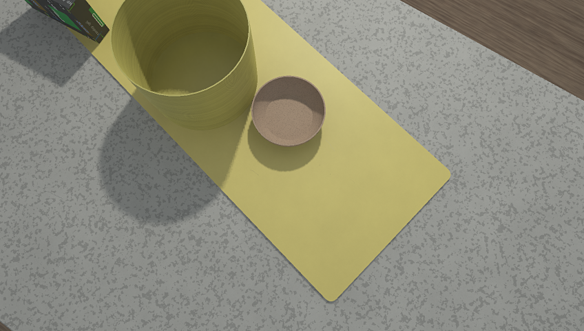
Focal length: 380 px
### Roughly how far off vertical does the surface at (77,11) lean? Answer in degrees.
0

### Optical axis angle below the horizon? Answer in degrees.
77

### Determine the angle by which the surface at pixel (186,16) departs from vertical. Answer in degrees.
2

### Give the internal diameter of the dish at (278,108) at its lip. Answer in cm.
8.6

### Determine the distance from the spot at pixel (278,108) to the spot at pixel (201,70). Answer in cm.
11.4

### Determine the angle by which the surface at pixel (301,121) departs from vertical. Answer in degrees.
90

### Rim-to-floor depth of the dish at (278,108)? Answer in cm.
2.4

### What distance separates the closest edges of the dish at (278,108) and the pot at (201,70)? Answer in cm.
0.7

